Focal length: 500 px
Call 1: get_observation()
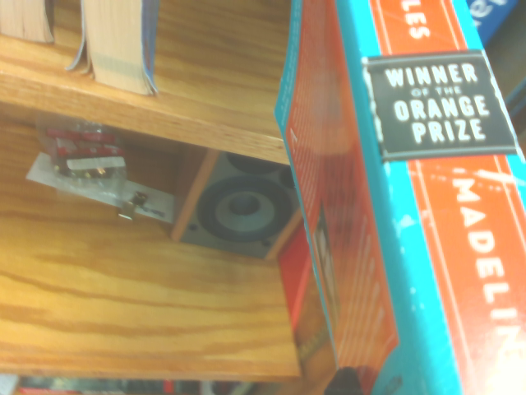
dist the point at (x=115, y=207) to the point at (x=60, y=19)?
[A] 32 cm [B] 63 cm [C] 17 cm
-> A
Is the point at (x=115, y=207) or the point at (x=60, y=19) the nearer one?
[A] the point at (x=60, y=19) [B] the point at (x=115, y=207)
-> A
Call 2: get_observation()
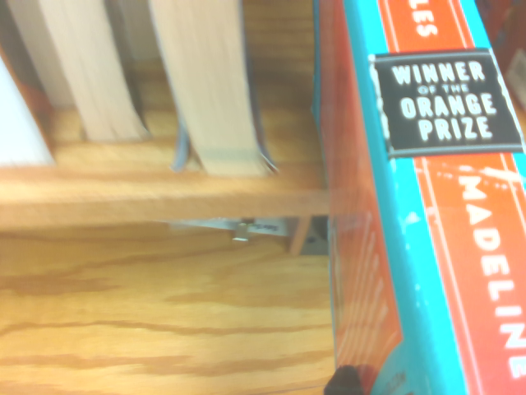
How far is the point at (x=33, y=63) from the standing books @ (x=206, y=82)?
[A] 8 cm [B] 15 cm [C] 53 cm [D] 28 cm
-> A
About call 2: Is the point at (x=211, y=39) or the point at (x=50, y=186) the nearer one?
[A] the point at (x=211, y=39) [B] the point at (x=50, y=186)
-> A
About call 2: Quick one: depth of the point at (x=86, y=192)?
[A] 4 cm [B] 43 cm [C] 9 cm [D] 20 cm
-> D
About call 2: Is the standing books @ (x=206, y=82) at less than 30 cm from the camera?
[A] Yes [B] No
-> A
